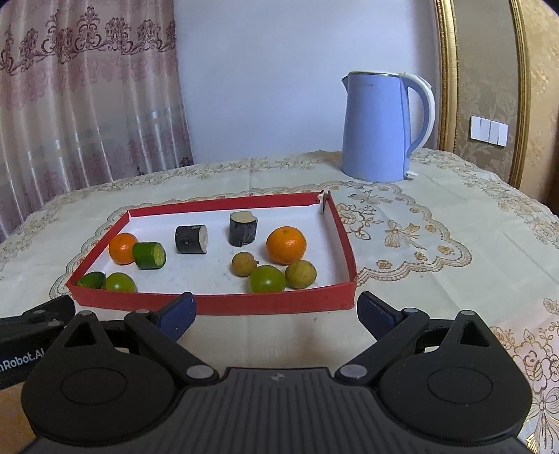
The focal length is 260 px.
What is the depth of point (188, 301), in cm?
11.9
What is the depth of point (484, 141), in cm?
71.2
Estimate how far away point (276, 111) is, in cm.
110.3
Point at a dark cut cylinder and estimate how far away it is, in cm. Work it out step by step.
Position in the image: (243, 222)
Edge pixels: (241, 246), (244, 211)
Apparent span = √((244 - 241)² + (246 - 211)²) = 35 px
Real span ≈ 4.5 cm
Depth = focal length × real span / apparent span = 260 × 4.5 / 35 = 33.4 cm
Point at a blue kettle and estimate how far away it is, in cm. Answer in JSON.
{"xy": [377, 147], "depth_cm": 47.5}
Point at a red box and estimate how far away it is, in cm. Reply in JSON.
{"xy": [332, 292], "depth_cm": 21.4}
